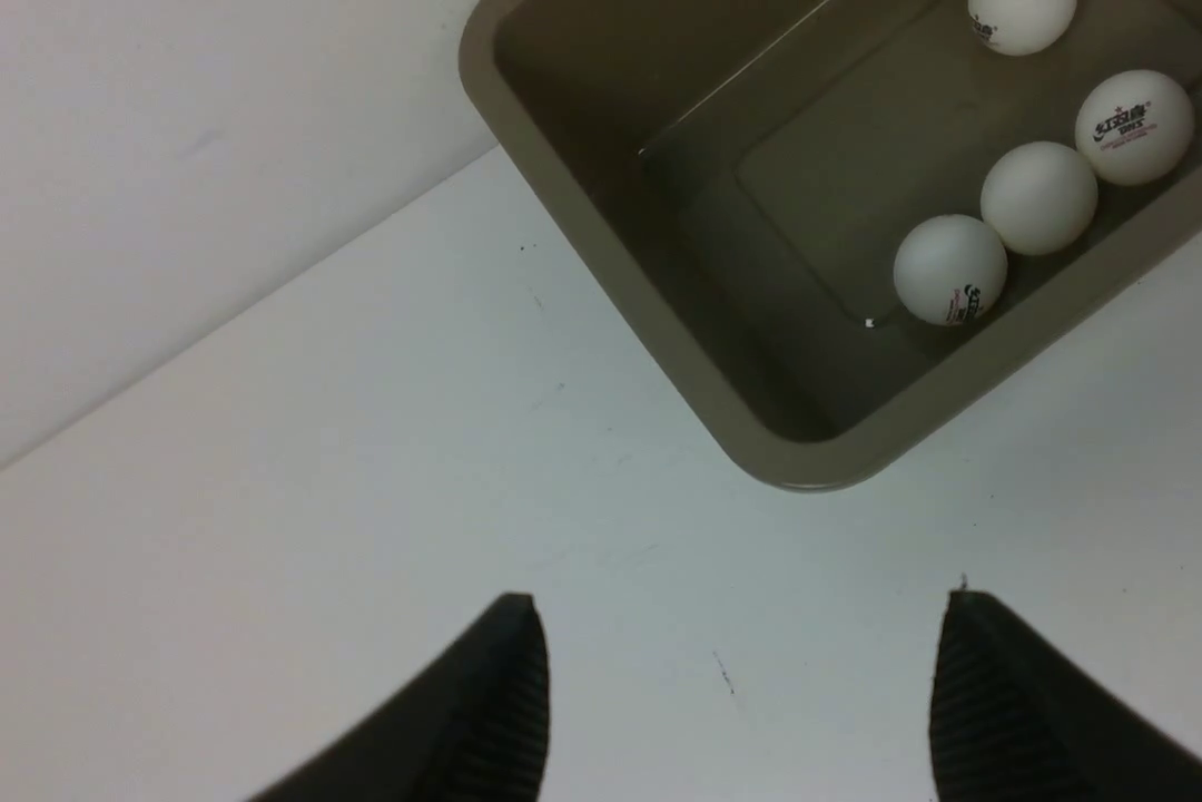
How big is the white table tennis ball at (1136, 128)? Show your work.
Real size ≈ 3.9 cm
Endpoints: (1097, 88), (1175, 167)
Apparent size = √((1175 − 1097)² + (167 − 88)²) = 111 px
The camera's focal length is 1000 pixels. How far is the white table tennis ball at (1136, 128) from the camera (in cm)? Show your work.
Depth = focal length × real size ÷ apparent size = 1000 × 3.9 ÷ 111 = 35.1 cm
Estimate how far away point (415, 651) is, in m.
0.39
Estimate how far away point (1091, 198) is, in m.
0.35
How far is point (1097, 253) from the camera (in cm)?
27.7
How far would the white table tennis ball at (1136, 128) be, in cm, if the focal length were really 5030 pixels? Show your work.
Depth = focal length × real size ÷ apparent size = 5030 × 3.9 ÷ 111 = 176.7 cm
